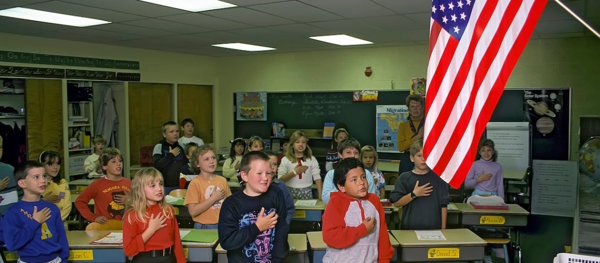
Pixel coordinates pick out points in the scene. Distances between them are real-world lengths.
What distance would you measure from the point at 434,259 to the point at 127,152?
6.04 metres

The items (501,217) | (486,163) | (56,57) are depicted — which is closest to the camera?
(501,217)

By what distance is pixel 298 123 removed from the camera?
8.76 m

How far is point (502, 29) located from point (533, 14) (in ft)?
0.41

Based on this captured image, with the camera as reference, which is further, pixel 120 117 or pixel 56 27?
pixel 120 117

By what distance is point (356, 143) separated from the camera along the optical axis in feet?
13.6

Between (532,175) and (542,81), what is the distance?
1.62 m

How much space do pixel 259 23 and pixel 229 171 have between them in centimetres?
195

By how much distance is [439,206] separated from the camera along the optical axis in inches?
140

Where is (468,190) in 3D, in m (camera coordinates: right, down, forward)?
(2.00, 0.70, 5.71)

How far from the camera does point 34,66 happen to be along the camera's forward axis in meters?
6.45

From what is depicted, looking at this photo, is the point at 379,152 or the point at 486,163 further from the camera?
the point at 379,152

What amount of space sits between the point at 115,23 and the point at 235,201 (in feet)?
12.3

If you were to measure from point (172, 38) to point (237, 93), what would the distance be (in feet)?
8.96

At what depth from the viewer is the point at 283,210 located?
8.89ft

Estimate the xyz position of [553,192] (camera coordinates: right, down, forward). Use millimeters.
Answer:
(3055, 733, 5805)

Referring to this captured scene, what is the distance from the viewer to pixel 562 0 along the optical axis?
4.30 m

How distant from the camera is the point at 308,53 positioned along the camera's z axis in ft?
28.1

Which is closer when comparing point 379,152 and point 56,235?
point 56,235

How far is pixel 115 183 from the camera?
13.0 feet

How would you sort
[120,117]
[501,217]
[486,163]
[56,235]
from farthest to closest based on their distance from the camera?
1. [120,117]
2. [486,163]
3. [501,217]
4. [56,235]

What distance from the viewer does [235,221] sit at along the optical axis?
8.29ft

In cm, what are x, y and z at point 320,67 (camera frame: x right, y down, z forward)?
(36, -113, 848)
